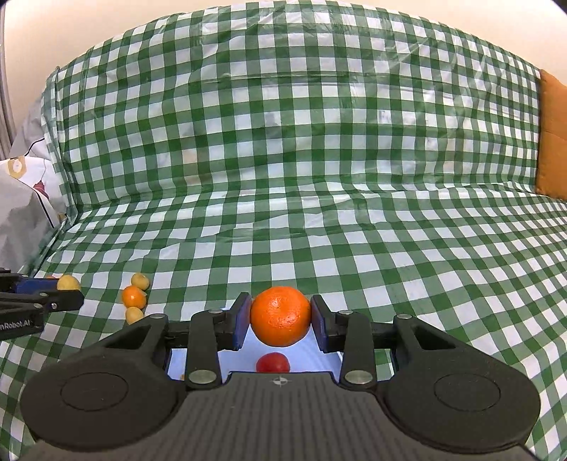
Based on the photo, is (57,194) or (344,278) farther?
(57,194)

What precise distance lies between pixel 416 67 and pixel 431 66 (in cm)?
4.7

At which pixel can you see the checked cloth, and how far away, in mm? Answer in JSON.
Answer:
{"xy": [284, 177], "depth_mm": 580}

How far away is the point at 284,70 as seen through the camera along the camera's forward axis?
0.474 m

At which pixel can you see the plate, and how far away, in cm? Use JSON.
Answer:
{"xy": [315, 358], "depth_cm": 26.5}

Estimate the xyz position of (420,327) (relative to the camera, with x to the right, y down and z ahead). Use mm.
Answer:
(51, 33, 84)

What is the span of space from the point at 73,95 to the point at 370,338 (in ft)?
2.483

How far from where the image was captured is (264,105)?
0.505 meters

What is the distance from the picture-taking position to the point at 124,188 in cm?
54.9

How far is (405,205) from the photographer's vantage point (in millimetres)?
496

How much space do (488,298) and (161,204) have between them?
0.652m

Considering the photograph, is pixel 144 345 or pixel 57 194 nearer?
pixel 144 345

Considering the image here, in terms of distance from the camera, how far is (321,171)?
22.70 inches

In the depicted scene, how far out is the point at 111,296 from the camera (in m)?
0.352

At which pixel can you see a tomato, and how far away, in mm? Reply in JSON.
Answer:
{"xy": [272, 364], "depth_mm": 241}

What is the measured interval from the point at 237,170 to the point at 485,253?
536mm

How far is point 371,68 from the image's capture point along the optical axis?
0.469m

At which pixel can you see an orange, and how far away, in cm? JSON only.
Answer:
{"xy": [281, 316], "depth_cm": 12.9}

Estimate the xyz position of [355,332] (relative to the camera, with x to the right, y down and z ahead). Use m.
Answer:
(0.026, 0.033, 0.085)

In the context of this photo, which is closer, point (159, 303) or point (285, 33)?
point (159, 303)

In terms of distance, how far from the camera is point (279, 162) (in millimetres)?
561
